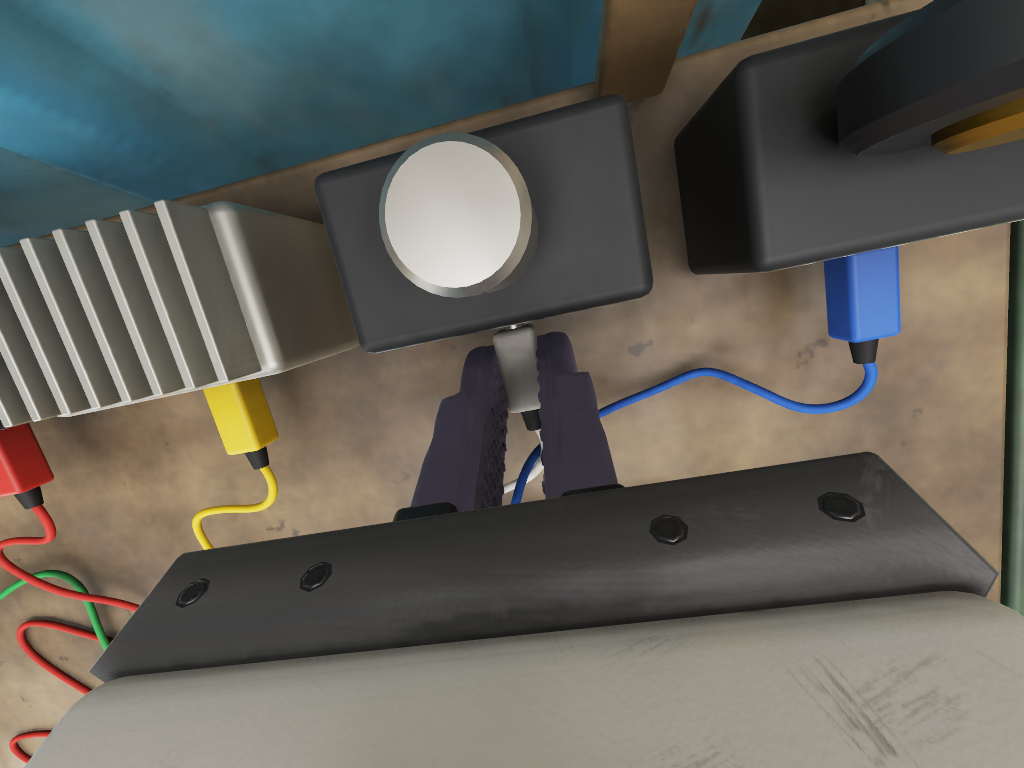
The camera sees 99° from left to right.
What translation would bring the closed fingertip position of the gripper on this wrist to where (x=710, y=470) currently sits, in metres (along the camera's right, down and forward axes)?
(0.080, 0.043, 0.032)

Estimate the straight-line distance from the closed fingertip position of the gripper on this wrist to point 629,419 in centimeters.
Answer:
5.9

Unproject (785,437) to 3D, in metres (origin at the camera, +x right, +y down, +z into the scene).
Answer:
(0.111, 0.022, 0.178)

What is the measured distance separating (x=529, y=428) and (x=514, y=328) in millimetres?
35

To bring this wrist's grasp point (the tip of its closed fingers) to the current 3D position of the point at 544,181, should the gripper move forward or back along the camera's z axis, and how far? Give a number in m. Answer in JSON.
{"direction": "back", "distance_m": 0.044}

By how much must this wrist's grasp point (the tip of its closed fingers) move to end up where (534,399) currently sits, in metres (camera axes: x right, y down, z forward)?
(0.004, 0.012, -0.007)

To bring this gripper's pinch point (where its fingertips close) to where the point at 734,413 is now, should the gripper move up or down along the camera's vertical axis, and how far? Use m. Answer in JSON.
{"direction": "down", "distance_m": 0.019}

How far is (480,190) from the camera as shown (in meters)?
0.081

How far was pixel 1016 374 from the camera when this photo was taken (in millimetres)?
166

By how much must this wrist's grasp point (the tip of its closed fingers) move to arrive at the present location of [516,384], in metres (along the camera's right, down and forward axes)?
(-0.002, 0.007, -0.008)

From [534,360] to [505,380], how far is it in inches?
0.46

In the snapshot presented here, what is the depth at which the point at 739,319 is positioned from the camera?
16.9 cm

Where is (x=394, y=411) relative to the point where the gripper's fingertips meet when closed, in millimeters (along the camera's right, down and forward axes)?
(-55, 19, 39)

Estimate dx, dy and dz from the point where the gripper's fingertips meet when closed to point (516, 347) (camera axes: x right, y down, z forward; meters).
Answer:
(-0.002, -0.005, -0.010)

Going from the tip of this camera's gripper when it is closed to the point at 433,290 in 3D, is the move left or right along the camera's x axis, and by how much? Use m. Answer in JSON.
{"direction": "left", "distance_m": 0.019}

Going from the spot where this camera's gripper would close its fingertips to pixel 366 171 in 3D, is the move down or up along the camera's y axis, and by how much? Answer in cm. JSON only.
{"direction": "up", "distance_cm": 4.8}

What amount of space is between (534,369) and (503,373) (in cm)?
1.0

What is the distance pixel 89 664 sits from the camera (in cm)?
24.5

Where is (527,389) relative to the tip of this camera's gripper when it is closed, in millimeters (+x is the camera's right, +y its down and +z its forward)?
(2, 9, -8)

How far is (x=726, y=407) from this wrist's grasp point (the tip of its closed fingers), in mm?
89
